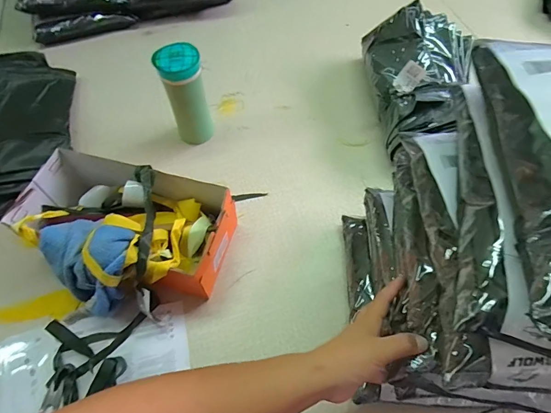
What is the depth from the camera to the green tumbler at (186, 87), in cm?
65.5
